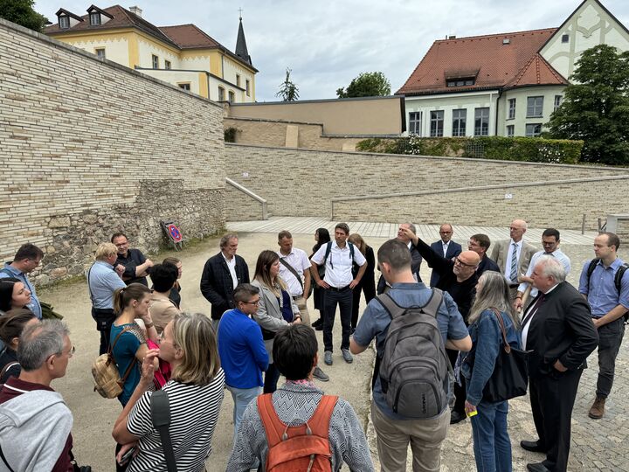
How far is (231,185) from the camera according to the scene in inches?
850

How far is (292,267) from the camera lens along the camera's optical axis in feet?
16.6

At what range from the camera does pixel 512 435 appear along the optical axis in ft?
12.2

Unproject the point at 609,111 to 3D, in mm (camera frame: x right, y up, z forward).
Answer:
(20225, 8539, 26203)

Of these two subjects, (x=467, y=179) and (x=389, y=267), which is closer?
(x=389, y=267)

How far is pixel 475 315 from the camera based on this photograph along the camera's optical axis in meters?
2.80

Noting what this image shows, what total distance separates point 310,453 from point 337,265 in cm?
374

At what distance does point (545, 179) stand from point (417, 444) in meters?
23.0

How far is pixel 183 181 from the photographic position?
14.6 metres

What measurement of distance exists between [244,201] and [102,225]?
10966mm

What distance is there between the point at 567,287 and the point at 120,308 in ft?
11.7

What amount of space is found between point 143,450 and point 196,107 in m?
15.1

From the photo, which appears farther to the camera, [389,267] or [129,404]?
[389,267]

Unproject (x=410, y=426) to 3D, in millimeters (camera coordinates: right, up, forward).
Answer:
(599, -1195, 2391)

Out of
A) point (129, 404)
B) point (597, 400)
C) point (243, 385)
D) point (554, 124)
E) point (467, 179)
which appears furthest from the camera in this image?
point (554, 124)

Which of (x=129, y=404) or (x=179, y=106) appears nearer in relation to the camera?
(x=129, y=404)

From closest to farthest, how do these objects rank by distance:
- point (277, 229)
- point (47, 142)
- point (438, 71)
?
point (47, 142) < point (277, 229) < point (438, 71)

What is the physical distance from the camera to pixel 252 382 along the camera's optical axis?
3.14 m

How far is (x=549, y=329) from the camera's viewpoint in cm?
301

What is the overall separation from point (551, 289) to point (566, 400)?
0.87m

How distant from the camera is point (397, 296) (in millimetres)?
2367

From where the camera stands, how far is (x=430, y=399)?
2.14m

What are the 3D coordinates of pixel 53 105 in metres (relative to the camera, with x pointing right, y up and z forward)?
(-6.17, 3.09, 9.03)
